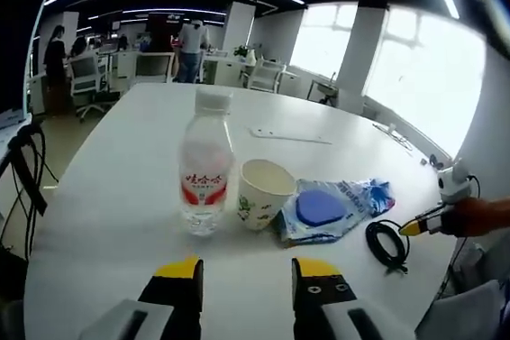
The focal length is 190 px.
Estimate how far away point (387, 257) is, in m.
0.242
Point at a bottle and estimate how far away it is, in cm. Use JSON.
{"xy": [207, 158], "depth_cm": 15.8}
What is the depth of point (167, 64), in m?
1.632
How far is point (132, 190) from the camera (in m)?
0.261
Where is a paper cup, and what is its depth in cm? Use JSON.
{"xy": [261, 192], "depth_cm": 20.9}
